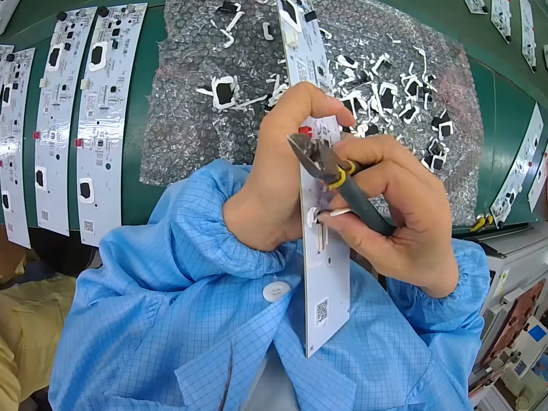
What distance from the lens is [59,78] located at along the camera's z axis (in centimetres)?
21.8

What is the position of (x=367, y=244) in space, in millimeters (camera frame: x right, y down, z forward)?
(59, 25, 152)

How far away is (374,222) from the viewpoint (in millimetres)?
149

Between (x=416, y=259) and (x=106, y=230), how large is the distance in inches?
13.84

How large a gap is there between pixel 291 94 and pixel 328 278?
12.7cm

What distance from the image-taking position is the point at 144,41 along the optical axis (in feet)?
0.759

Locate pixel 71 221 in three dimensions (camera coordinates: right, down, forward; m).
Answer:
(-0.292, 0.024, 0.285)

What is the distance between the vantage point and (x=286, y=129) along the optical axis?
0.143 metres

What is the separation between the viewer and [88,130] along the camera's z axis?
25.1cm

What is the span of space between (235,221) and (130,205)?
0.203 meters

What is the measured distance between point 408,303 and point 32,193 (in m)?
0.524

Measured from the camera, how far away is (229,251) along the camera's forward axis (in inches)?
6.66

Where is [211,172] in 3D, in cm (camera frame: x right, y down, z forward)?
(-4.5, -2.4, 18.1)

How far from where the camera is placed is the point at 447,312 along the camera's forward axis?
0.603 ft

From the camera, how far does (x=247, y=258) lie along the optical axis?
0.176 metres

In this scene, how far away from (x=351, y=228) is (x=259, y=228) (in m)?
0.060

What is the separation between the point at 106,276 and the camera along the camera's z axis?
0.206 meters

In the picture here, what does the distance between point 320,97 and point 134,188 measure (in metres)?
0.252
